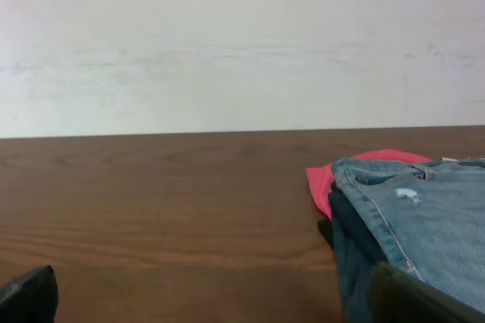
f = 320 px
Question: Tell me how far the end effector's fingertips are from the denim @ <441, 209>.
Answer: 28.8 centimeters

